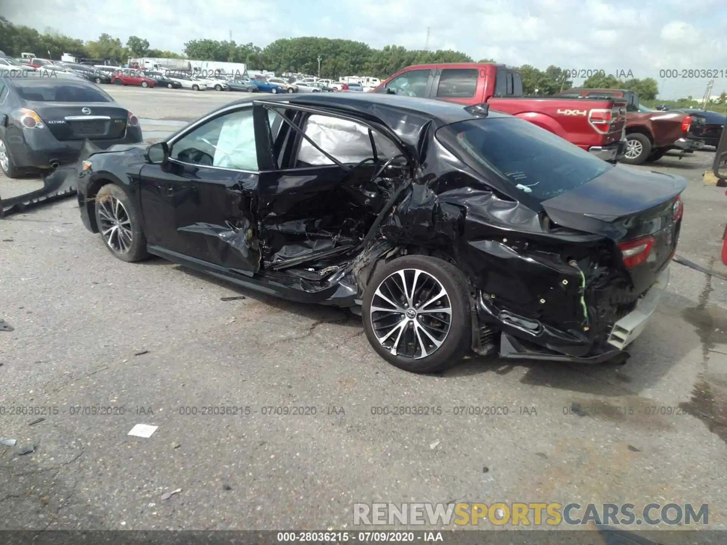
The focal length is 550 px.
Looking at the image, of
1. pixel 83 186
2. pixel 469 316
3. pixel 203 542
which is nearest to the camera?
pixel 203 542

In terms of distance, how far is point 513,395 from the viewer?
3.43m

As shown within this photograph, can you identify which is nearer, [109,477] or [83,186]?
[109,477]

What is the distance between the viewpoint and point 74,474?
2662 mm

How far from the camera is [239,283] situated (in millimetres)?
4449

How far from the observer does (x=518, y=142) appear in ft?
12.8

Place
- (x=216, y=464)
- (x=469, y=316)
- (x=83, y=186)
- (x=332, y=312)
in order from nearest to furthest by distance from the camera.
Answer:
(x=216, y=464)
(x=469, y=316)
(x=332, y=312)
(x=83, y=186)

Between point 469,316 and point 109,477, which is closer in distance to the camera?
point 109,477

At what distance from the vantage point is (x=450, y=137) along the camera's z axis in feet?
11.7

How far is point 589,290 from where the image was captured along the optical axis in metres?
2.97

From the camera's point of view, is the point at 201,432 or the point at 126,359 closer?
the point at 201,432

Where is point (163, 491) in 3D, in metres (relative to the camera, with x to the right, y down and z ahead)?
(-0.95, 1.04, 2.58)

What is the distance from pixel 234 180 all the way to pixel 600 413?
3044 millimetres

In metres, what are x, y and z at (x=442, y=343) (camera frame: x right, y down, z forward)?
(0.50, 0.45, 3.46)

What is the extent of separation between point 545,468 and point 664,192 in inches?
75.4

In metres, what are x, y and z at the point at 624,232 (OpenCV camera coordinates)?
(1.40, -0.21, 2.93)

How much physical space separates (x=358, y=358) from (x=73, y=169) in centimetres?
621

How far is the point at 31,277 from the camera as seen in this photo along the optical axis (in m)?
5.00

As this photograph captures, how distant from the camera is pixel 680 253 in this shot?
6.34 metres

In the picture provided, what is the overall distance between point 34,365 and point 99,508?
154cm

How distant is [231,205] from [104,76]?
50.6 m

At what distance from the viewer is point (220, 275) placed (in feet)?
14.9

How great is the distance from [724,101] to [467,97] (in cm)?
3290
